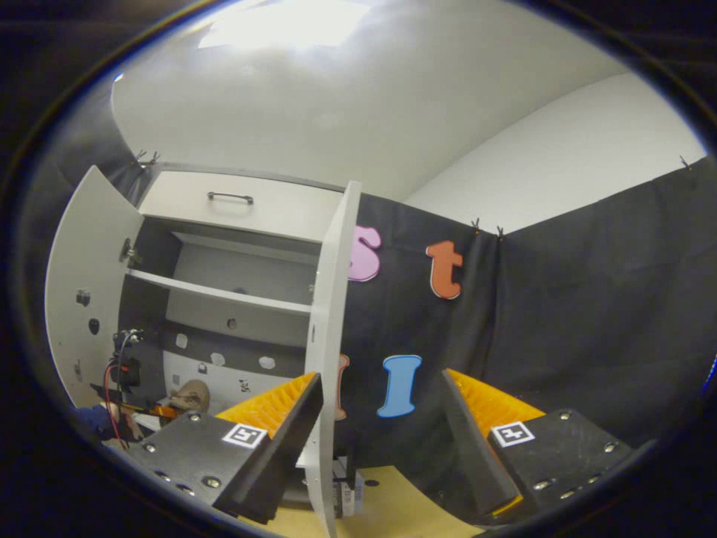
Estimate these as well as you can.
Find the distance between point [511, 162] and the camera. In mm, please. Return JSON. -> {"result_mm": 1386}
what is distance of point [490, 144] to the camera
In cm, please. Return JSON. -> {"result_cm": 172.5}
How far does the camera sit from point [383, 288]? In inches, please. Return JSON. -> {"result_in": 33.0}
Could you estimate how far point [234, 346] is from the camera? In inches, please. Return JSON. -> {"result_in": 24.9}
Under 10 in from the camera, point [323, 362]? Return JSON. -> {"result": true}
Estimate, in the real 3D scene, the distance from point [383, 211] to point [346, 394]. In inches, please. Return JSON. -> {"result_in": 32.8}
